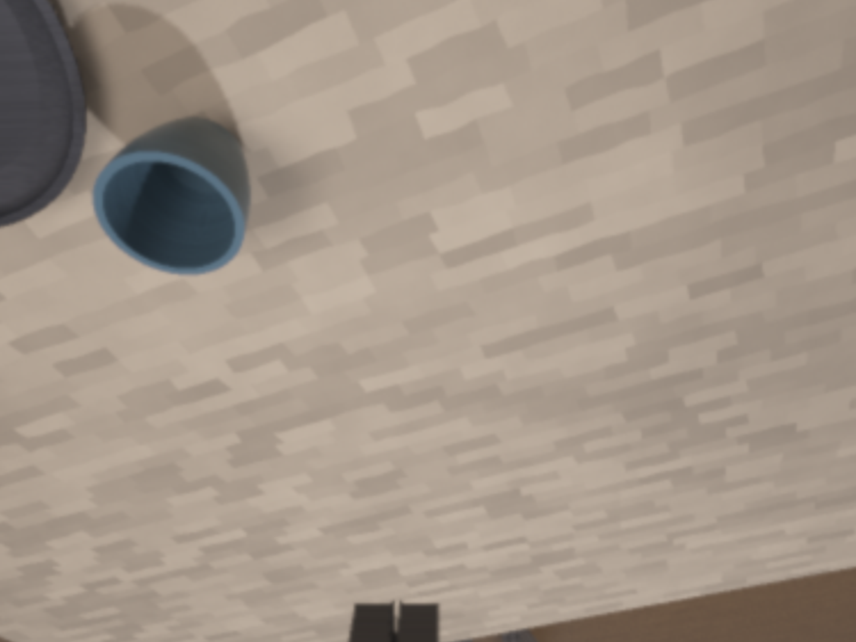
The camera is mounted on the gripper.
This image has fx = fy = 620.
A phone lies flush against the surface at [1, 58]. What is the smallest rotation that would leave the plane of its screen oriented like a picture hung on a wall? Approximately 90 deg
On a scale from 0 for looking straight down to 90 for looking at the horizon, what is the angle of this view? Approximately 42 deg
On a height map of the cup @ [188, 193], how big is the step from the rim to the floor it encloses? Approximately 41 mm
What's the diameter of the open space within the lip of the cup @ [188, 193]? Approximately 42 mm
